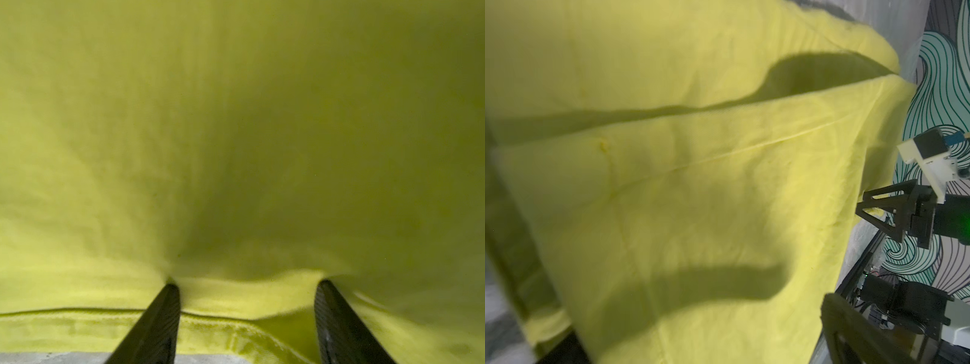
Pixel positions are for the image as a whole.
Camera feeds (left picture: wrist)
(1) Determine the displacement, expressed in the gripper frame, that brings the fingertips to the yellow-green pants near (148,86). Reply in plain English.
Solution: 2.1 cm left, 7.5 cm up and 0.6 cm back, relative to the hand.
